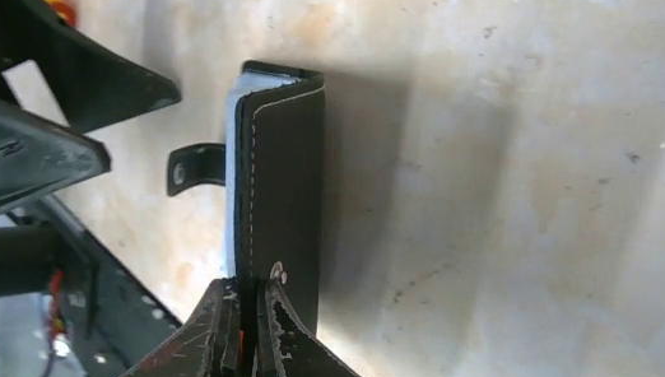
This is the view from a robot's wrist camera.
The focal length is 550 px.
Input: Say which is more distant from the camera: the point at <120, 200> or the point at <275, 344>.
Output: the point at <120, 200>
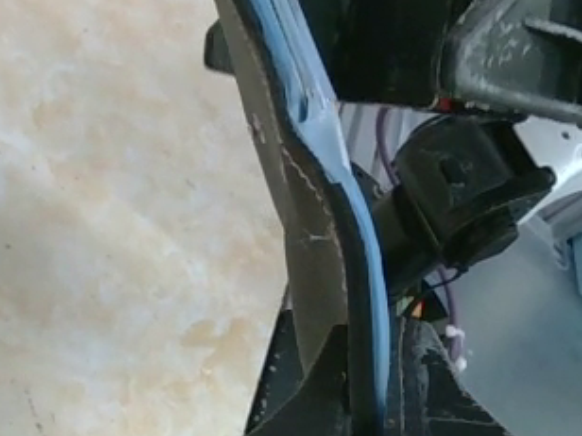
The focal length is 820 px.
Input: Say which is more distant from the camera: the point at <558, 378> or the point at <579, 178>.
Output: the point at <558, 378>
